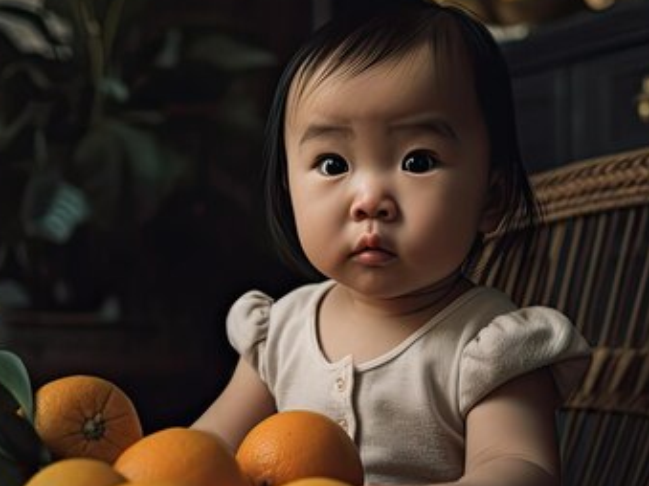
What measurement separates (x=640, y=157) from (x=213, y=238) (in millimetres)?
1295

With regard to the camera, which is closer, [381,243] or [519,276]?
[381,243]

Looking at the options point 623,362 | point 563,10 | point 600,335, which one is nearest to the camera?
point 623,362

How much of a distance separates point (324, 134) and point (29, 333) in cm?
142

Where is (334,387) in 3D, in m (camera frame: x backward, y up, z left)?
(-0.88, -0.11, -0.01)

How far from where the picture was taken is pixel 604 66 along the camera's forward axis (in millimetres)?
1588

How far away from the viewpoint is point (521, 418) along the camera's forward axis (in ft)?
2.62

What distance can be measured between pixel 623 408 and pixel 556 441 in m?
0.22

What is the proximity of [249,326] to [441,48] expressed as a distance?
299 mm

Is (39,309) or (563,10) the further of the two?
(39,309)

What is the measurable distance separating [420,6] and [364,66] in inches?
3.1

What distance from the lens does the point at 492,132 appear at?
86 centimetres

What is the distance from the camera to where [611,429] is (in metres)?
1.15

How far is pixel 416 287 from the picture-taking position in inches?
33.1

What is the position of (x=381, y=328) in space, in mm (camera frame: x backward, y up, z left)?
(-896, -67, -45)

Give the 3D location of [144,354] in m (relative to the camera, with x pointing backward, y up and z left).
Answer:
(-2.05, -0.20, 0.32)

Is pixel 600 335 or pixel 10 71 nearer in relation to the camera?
pixel 600 335

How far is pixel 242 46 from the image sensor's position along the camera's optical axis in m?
2.26

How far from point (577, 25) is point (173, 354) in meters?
0.94

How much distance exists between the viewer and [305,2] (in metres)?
3.18

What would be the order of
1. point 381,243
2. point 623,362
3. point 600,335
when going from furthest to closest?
1. point 600,335
2. point 623,362
3. point 381,243

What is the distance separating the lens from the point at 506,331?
0.81m

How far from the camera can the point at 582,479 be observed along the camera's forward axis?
110 centimetres
